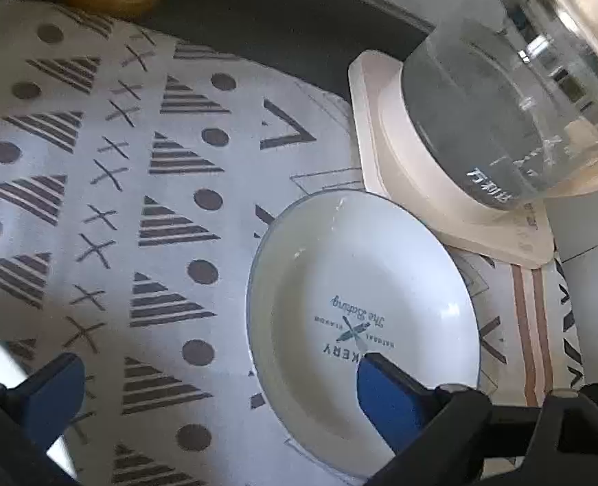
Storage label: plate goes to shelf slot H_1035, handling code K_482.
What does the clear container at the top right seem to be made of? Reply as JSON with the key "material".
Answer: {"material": "clear glass or plastic"}
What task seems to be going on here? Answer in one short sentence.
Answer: The gripper seems to be reaching for the plate, perhaps to pick it up or having just put it down.
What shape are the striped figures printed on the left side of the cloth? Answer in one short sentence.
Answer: The striped figures are triangles.
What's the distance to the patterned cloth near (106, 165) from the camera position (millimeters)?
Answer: 272
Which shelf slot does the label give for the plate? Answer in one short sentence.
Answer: The label gives shelf slot H_1035 for the plate.
